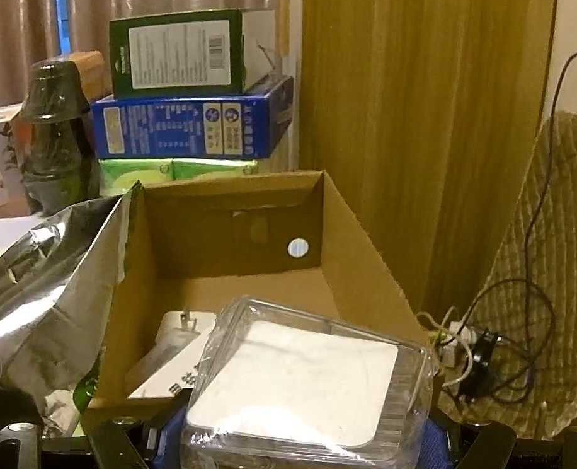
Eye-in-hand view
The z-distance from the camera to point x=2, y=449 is 69 millimeters.
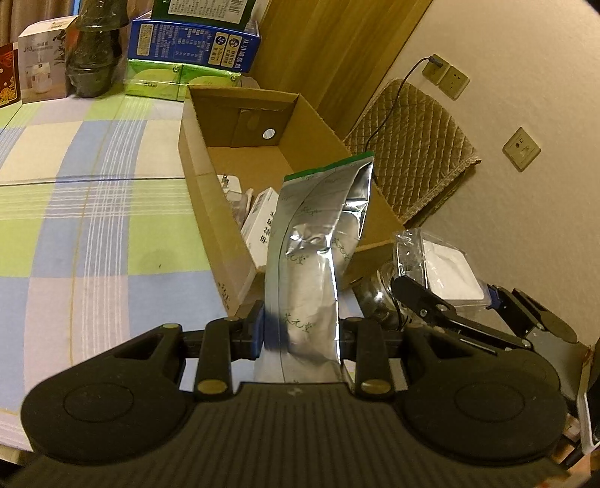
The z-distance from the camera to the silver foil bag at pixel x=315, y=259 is 123 millimeters.
